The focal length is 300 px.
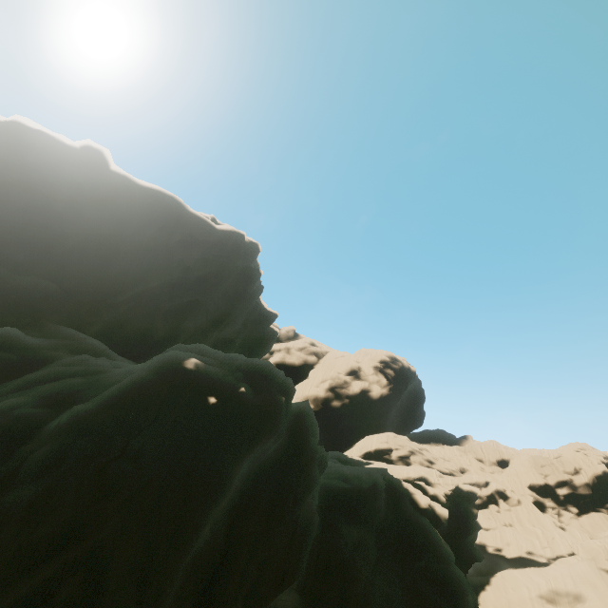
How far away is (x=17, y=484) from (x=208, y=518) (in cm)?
620

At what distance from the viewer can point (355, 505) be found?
20469 millimetres

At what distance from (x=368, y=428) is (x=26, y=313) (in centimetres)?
7513

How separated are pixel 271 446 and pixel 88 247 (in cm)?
2396

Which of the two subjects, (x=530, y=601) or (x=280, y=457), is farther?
(x=530, y=601)

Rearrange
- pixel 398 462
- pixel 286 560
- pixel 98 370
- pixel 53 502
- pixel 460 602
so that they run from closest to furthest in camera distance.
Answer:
pixel 53 502, pixel 286 560, pixel 98 370, pixel 460 602, pixel 398 462

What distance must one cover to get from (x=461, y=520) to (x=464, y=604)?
36.8 feet

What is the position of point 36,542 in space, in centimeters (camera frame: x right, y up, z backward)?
(-666, -595, -757)

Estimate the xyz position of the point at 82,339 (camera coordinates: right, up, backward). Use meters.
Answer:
(-15.43, -2.48, -21.14)

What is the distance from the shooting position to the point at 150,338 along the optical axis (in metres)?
26.8

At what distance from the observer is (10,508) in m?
8.27

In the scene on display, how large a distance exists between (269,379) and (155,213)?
22.2 metres

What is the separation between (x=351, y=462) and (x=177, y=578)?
99.4 feet

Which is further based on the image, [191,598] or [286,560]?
[286,560]

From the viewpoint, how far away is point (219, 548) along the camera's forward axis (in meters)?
13.1

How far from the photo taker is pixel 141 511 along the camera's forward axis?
941 centimetres

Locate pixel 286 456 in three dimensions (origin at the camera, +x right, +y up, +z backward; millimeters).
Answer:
(-958, -8307, -16562)

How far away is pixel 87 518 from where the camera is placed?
8.30m

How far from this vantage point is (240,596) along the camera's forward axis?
475 inches

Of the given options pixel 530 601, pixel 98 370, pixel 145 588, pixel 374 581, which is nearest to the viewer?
pixel 145 588

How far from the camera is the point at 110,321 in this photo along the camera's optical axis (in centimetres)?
2638

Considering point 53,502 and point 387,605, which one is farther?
point 387,605

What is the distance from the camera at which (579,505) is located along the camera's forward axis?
4825 centimetres
